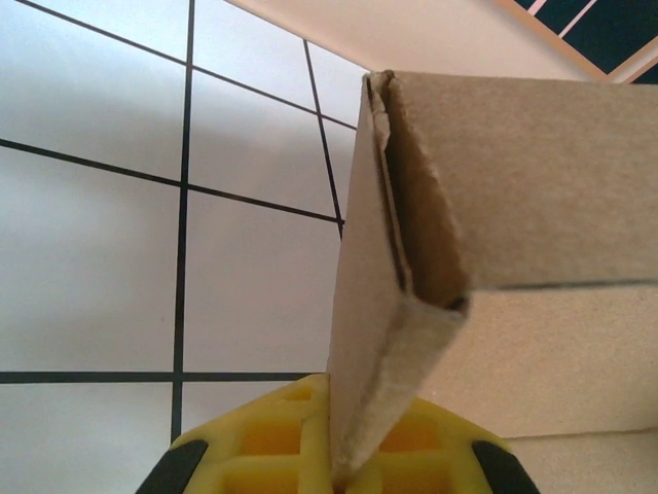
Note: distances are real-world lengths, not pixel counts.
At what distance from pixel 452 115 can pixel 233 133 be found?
0.205 metres

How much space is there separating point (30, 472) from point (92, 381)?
0.031m

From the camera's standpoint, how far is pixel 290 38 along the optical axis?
0.351m

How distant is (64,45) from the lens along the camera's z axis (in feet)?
0.716

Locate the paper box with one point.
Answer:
[514, 154]

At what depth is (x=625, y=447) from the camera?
0.522 feet

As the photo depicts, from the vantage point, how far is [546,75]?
482 millimetres

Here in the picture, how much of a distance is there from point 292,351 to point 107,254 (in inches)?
3.74

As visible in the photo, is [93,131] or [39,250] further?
[93,131]

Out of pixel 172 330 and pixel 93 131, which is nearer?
pixel 172 330

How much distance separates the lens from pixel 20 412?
0.439 feet

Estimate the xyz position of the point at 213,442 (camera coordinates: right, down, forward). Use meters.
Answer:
(-0.018, 0.031, 0.064)

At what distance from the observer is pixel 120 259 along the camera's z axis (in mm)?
177

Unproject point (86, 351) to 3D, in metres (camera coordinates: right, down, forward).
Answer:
(-0.091, 0.039, 0.153)

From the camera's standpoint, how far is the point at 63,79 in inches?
8.15

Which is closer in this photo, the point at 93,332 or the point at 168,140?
the point at 93,332

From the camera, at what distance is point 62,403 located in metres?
0.141

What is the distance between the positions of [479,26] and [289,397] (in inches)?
17.85
